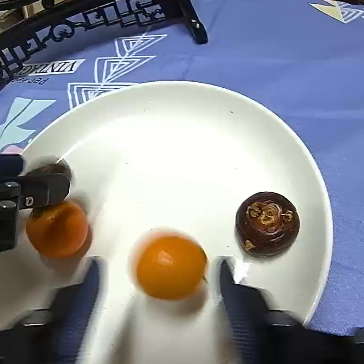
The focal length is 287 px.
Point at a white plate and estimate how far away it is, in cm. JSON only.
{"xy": [182, 135], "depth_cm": 23.8}
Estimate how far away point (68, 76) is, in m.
0.36
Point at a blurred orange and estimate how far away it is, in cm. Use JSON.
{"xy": [171, 268], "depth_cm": 13.3}
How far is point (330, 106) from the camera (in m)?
0.23
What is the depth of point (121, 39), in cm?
39.4
